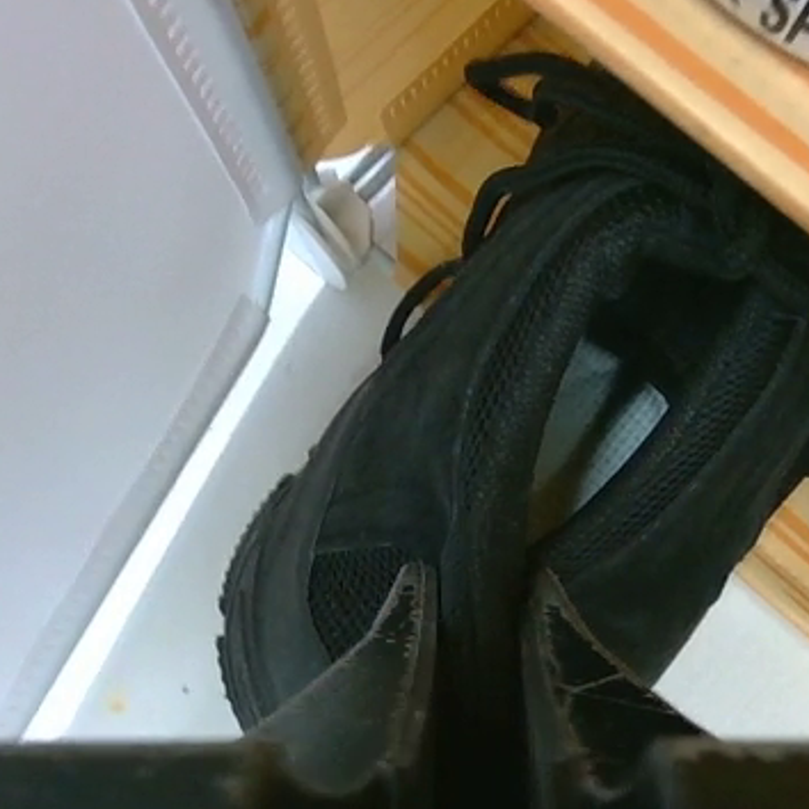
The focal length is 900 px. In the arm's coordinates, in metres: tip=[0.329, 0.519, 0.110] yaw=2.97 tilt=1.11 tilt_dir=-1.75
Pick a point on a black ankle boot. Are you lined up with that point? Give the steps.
Black ankle boot: pixel (522, 428)
Spot straight below the gripper: (485, 576)
Error right in the picture ≈ 0.005 m
Error up in the picture ≈ 0.019 m
Picture right, in the arm's axes = (cos(yaw), sin(yaw)) = (cos(2.97), sin(2.97)) = (-0.985, 0.171)
Picture up, in the arm's axes = (-sin(yaw), cos(yaw)) = (-0.171, -0.985)
Move = error right × picture right + error up × picture up = 0.005 × (-0.985, 0.171) + 0.019 × (-0.171, -0.985) = (-0.008, -0.018) m
Target = tip + move = (0.329, 0.519) + (-0.008, -0.018) = (0.321, 0.501) m
Length of the move = √((-0.008)² + (-0.018)²) = 0.01970 m
Lined up (within 0.02 m)? 0.01970 < 0.02, so yes
